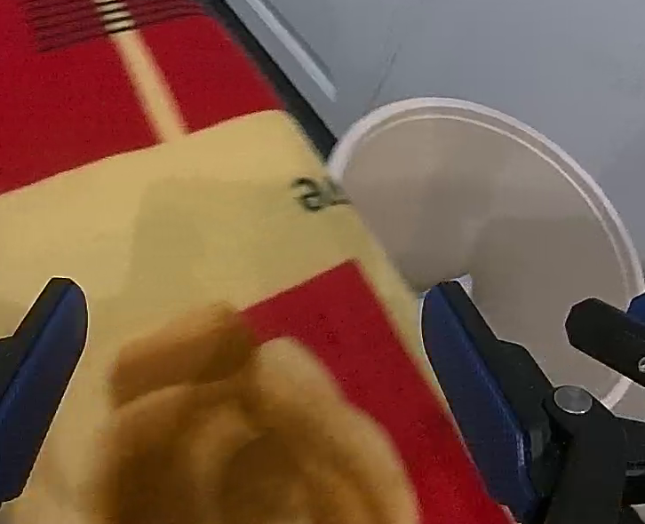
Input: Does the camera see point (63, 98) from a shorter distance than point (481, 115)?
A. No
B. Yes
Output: B. Yes
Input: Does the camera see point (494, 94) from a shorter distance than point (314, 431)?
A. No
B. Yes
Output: A. No
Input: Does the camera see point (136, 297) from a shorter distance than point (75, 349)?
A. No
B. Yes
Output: A. No
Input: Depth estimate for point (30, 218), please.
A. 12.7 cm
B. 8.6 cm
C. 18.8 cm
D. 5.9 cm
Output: C. 18.8 cm
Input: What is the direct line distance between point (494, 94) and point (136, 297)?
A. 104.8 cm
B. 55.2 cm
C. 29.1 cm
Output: B. 55.2 cm
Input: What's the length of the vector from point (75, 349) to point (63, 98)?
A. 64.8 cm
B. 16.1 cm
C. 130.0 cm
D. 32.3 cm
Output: B. 16.1 cm
